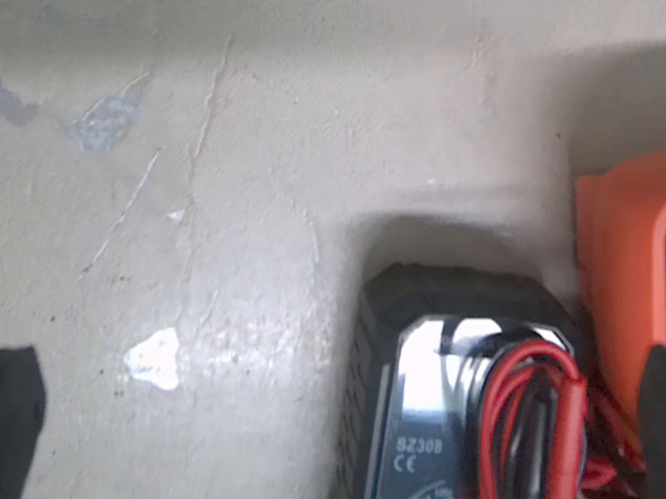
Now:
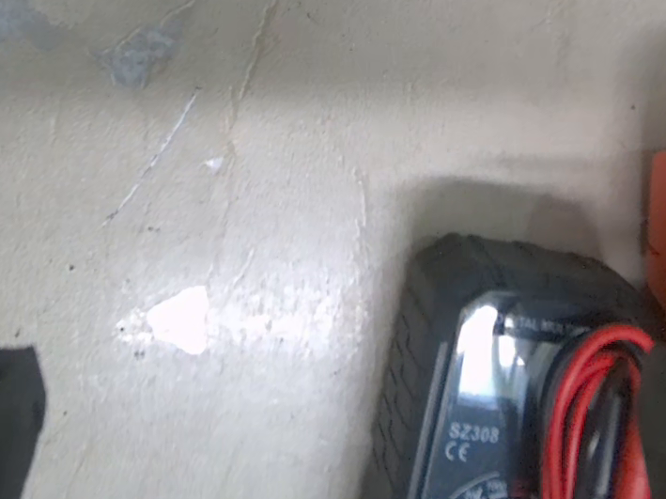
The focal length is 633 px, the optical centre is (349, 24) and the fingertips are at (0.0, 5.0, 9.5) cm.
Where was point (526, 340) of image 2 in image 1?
[464, 357]
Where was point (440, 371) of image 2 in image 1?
[384, 391]
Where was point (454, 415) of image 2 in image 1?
[399, 430]
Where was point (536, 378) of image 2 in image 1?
[473, 391]
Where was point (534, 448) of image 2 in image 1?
[473, 456]
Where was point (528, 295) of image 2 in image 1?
[459, 316]
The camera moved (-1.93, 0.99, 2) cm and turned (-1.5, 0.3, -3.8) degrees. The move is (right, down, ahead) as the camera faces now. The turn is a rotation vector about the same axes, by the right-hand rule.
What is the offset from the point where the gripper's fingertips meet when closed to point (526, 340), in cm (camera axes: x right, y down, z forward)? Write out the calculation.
In image 1: (464, 357)
Lens distortion: small
Without the rotation = (464, 357) rotated by (1.5, -0.3, 3.8) degrees = (438, 343)
Shift in x = 438 - 526 = -88 px
Pixels from centre = 438 - 349 = 89 px
Depth = (focal length * move right - pixels from centre * move ahead) / shift = (633 * (-1.93) - 89 * 2) / (-88) = (-1221.69 - 178) / (-88) = -1399.69 / (-88) = 15.9 cm
Right of the camera ≈ 4.5 cm
Down from the camera ≈ 7.5 cm
From the fingertips = (right, down, depth) - fingertips = (4.5, 7.5, 15.9) - (0.0, 5.0, 9.5) = (4.5, 2.5, 6.4) cm
Is that point where the fingertips would close? no
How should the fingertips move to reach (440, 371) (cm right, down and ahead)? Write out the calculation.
In image 1: (384, 391)
Lens distortion: small
Without the rotation = (384, 391) rotated by (1.5, -0.3, 3.8) degrees = (357, 371)
Shift in x = 357 - 440 = -83 px
Pixels from centre = 357 - 349 = 8 px
Depth = (focal length * move right - pixels from centre * move ahead) / shift = (633 * (-1.93) - 8 * 2) / (-83) = (-1221.69 - 16) / (-83) = -1237.69 / (-83) = 14.9 cm
Right of the camera ≈ 2.2 cm
Down from the camera ≈ 7.7 cm
From the fingertips = (right, down, depth) - fingertips = (2.2, 7.7, 14.9) - (0.0, 5.0, 9.5) = (2.2, 2.7, 5.4) cm
Is that point where the fingertips would close? no
